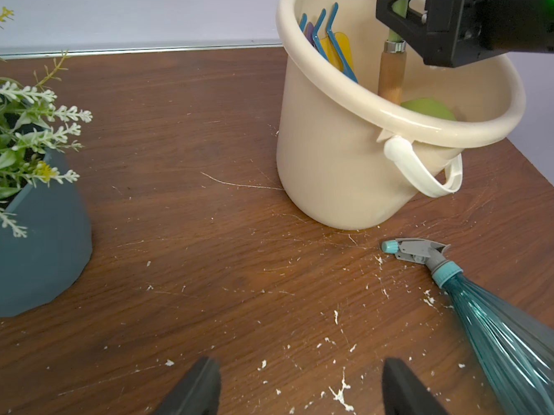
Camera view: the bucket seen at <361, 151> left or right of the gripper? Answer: right
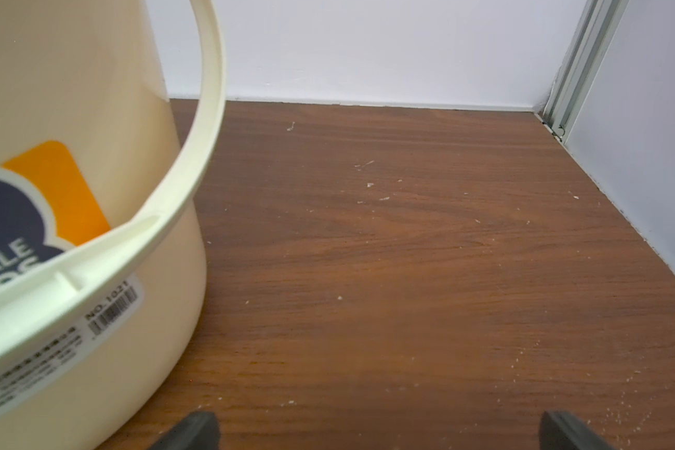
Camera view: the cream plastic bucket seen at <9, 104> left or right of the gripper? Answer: left
